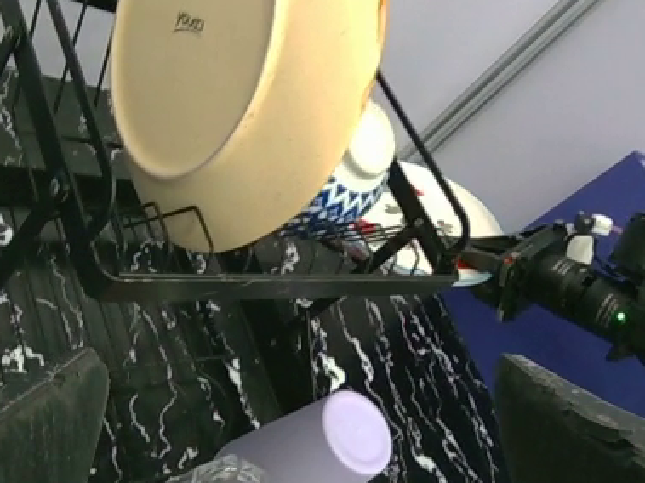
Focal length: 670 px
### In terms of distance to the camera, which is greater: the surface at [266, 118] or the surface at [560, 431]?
The surface at [266, 118].

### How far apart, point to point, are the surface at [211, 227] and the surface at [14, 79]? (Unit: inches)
17.6 inches.

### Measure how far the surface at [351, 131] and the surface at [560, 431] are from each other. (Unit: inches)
6.8 inches.

